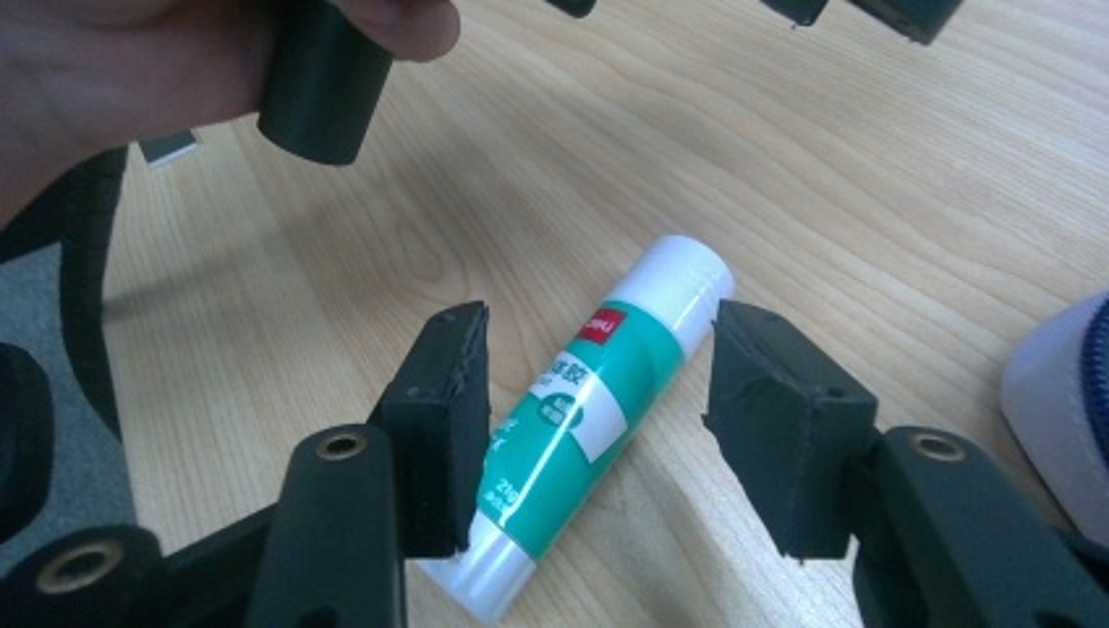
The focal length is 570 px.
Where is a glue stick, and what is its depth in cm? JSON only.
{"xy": [589, 406], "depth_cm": 12.0}
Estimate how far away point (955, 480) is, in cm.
6.0
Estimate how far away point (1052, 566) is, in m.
0.05
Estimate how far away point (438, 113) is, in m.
0.23
